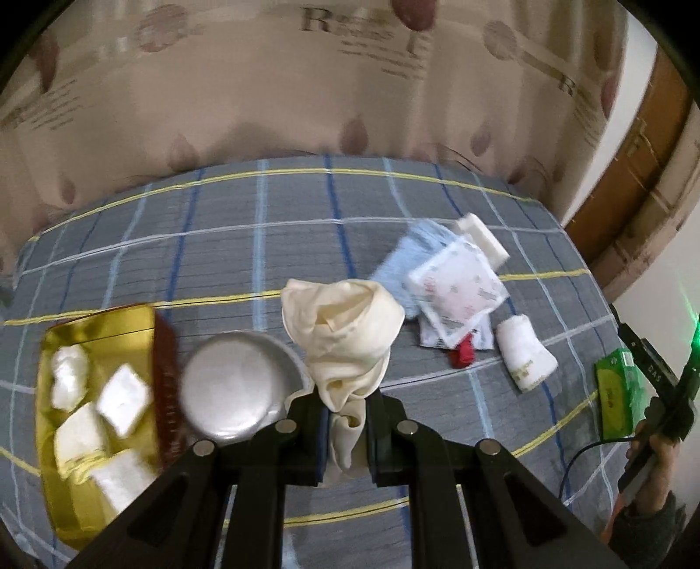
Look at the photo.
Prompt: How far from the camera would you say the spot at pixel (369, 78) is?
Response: Around 28.6cm.

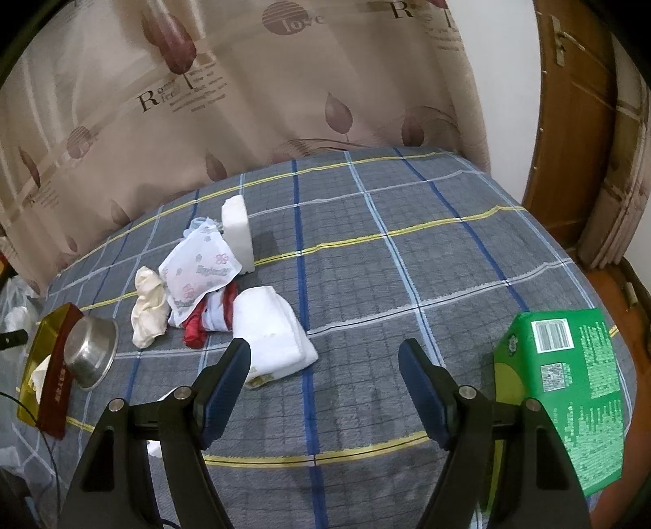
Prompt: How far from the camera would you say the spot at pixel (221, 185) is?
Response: Around 44.7cm.

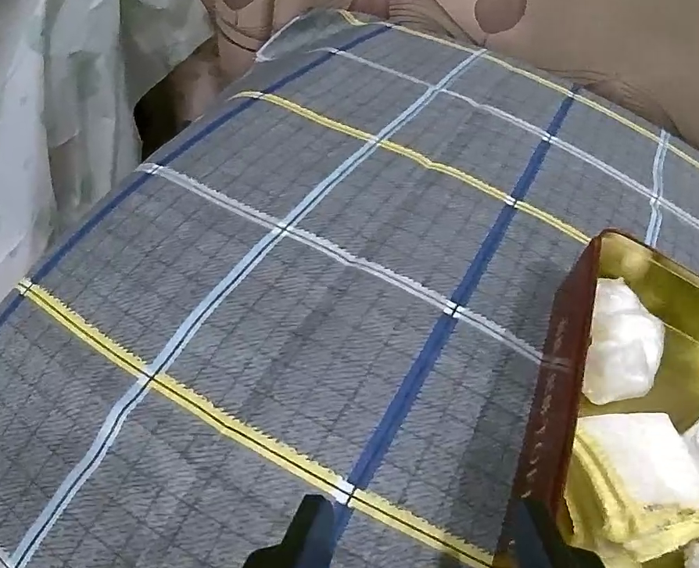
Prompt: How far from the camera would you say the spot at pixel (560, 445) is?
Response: Around 15.4cm.

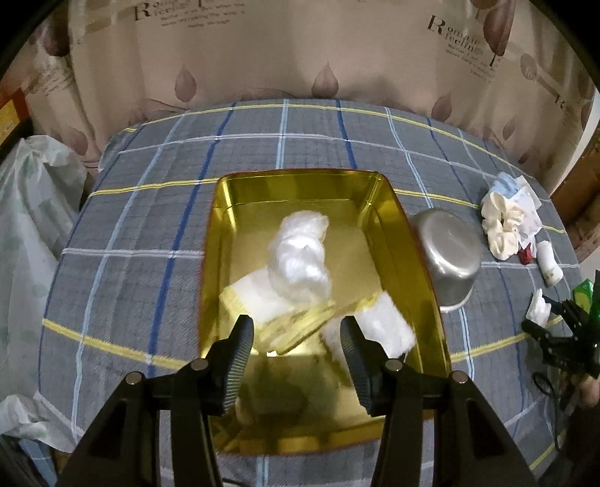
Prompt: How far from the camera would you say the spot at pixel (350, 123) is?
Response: Around 35.6cm.

